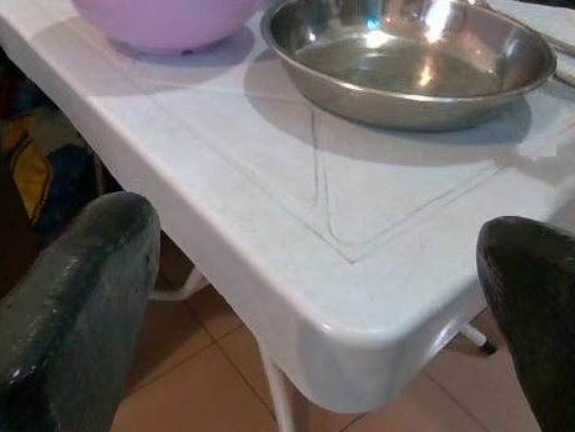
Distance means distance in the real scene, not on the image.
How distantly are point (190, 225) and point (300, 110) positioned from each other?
0.091 metres

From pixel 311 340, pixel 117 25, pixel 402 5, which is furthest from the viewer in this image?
pixel 402 5

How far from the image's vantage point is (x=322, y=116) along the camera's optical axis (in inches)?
10.49

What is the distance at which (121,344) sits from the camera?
8.1cm

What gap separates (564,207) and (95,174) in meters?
0.838

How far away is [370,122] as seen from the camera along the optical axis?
26.2cm

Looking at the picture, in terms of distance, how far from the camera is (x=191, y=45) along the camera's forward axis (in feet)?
0.986

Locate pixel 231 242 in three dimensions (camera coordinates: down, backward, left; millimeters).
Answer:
(10, -202, 22)

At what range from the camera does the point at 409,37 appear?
0.325m

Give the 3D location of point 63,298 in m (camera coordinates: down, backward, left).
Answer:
(0.010, -0.064, 0.028)

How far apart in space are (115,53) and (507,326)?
29.7 cm

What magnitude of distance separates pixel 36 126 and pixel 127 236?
2.731 feet

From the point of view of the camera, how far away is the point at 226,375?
0.919 m

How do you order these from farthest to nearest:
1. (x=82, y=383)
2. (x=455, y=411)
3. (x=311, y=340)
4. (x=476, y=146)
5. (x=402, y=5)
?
(x=455, y=411), (x=402, y=5), (x=476, y=146), (x=311, y=340), (x=82, y=383)

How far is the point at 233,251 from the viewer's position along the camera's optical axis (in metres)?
0.201

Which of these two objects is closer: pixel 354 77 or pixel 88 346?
pixel 88 346

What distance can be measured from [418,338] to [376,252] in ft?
0.114

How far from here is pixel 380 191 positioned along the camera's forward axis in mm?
219

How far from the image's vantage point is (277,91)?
28.4cm

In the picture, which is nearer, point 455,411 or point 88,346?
point 88,346

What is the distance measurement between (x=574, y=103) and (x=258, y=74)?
0.606 ft

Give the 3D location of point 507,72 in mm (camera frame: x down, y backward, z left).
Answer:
(-84, -290, -129)
